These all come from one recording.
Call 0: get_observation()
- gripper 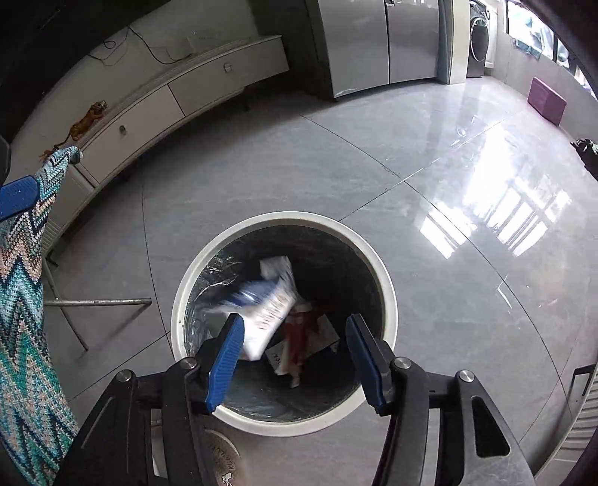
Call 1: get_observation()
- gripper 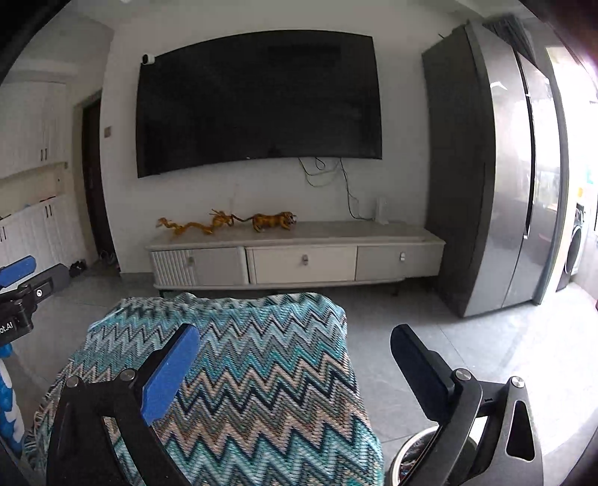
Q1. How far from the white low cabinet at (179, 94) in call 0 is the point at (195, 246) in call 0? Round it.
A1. approx. 30 inches

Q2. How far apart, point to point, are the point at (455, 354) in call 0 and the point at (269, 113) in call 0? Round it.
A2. approx. 46 inches

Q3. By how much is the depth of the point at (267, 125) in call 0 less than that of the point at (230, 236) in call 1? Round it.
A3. 14 inches

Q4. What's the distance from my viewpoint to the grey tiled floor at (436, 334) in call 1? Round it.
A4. approx. 39 inches

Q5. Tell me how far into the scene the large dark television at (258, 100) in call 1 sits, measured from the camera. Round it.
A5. approx. 42 inches

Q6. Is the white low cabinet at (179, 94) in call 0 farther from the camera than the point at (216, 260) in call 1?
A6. no

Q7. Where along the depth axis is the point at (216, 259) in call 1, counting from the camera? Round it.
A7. approx. 48 inches

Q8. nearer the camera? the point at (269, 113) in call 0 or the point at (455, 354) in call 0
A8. the point at (455, 354) in call 0

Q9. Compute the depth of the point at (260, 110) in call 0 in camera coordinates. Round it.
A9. approx. 38 inches

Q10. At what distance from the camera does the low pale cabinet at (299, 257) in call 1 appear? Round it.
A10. approx. 48 inches

